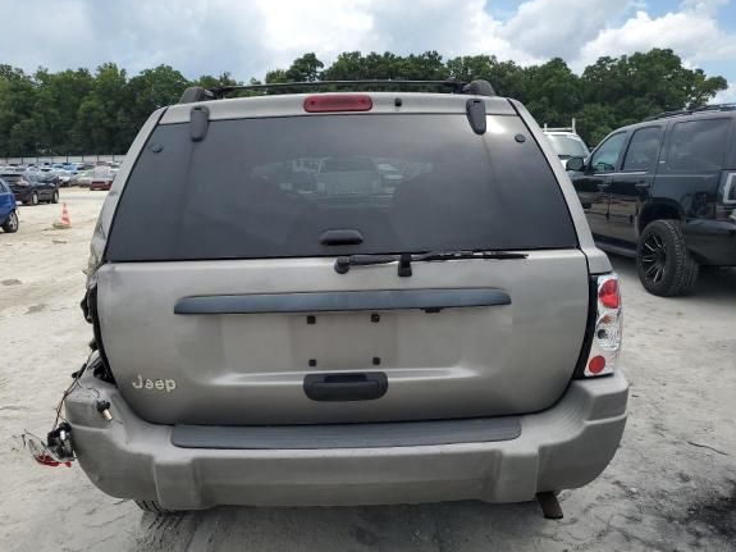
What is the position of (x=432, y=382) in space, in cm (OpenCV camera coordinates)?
(23, 38, 220)

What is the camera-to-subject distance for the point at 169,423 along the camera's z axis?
2261mm

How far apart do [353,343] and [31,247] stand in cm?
1377

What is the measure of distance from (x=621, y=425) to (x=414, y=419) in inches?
30.4

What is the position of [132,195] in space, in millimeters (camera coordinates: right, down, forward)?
(-915, -313, 2355)

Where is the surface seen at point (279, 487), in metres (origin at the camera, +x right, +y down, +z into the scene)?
(-0.31, 0.74, 2.12)

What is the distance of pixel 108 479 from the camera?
7.26ft

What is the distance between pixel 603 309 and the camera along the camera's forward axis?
228 cm

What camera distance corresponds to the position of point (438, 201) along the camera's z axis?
2.32m

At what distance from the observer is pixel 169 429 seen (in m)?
2.24

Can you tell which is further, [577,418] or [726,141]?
[726,141]

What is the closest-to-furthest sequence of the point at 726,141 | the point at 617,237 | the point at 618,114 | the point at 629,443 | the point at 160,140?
the point at 160,140
the point at 629,443
the point at 726,141
the point at 617,237
the point at 618,114

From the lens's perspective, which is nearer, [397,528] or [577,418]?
[577,418]

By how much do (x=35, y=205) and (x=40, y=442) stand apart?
2970 cm

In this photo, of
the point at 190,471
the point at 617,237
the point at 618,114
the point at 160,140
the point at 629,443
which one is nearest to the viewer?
the point at 190,471

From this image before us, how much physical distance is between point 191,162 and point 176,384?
2.84ft

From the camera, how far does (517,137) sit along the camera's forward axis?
249 cm

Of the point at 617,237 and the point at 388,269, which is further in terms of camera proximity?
the point at 617,237

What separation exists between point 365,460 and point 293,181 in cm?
111

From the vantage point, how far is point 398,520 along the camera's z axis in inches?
116

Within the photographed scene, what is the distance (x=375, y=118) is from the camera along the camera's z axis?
2.50 m

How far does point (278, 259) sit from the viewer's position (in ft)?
7.19

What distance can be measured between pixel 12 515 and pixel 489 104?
306 centimetres
